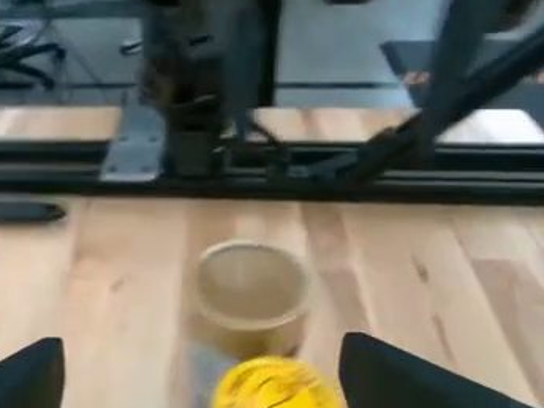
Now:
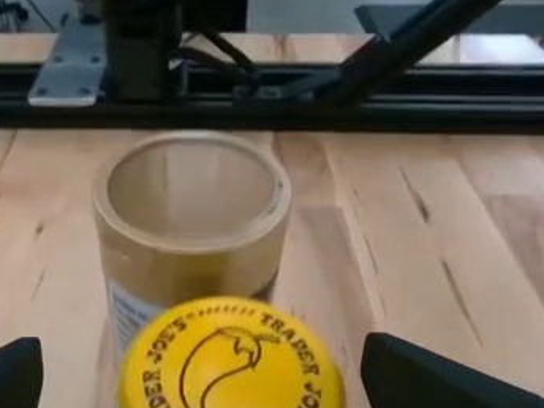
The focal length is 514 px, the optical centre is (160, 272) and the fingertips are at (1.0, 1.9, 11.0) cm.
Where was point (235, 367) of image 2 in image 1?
[279, 400]
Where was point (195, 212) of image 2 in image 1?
[250, 298]
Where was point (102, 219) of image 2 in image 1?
[193, 304]
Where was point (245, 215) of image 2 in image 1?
[284, 305]
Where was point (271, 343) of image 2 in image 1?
[300, 386]
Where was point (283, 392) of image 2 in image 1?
out of view
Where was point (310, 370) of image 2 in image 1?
[323, 403]
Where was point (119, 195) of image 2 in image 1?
[202, 288]
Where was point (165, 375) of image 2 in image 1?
[238, 405]
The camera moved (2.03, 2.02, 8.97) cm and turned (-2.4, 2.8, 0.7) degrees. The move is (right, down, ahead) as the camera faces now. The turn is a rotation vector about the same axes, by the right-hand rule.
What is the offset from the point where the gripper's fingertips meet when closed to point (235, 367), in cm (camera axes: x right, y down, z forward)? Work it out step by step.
In image 1: (279, 400)
Lens distortion: small
Without the rotation = (279, 400) rotated by (2.4, -2.8, -0.7) degrees = (253, 375)
Shift in x = 253 − 235 = 18 px
Pixels from centre = 253 − 160 = 93 px
Depth = (focal length × move right − pixels from centre × move ahead) / shift = (514 × 2.03 − 93 × 8.97) / 18 = (1043.42 − 834.21) / 18 = 209.21 / 18 = 11.6 cm
Right of the camera = (x − centre x) × depth / focal length = (235 − 160) × 11.6 / 514 = 1.7 cm
Down from the camera = (y − centre y) × depth / focal length = (367 − 272) × 11.6 / 514 = 2.1 cm
From the fingertips = (right, down, depth) − fingertips = (1.7, 2.1, 11.6) − (1.0, 1.9, 11.0) = (0.7, 0.2, 0.6) cm
Between the fingers? yes
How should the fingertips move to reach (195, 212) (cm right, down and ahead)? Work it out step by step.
In image 1: (250, 298)
Lens distortion: small
Without the rotation = (250, 298) rotated by (2.4, -2.8, -0.7) degrees = (224, 275)
Shift in y = 275 − 212 = 63 px
Pixels from centre = 275 − 272 = 3 px
Depth = (focal length × move down − pixels from centre × move ahead) / shift = (514 × 2.02 − 3 × 8.97) / 63 = (1038.28 − 26.91) / 63 = 1011.37 / 63 = 16.1 cm
Right of the camera = (x − centre x) × depth / focal length = (195 − 160) × 16.1 / 514 = 1.1 cm
Down from the camera = (y − centre y) × depth / focal length = (212 − 272) × 16.1 / 514 = -1.9 cm
From the fingertips = (right, down, depth) − fingertips = (1.1, -1.9, 16.1) − (1.0, 1.9, 11.0) = (0.1, -3.8, 5.1) cm
Between the fingers? no
